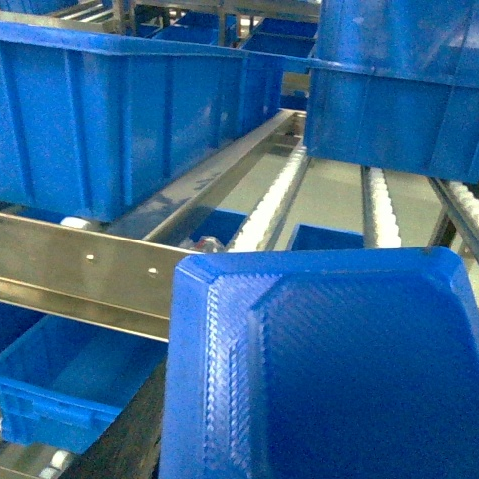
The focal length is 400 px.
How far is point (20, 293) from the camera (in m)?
0.379
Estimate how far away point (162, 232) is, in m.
0.388
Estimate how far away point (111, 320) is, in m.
0.370
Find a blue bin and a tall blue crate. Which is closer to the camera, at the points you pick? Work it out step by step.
Blue bin: pixel (286, 354), depth ≈ 6.7 cm
Tall blue crate: pixel (67, 122), depth ≈ 36.2 cm
Comparison: 6.7 < 36.2
Closer: blue bin
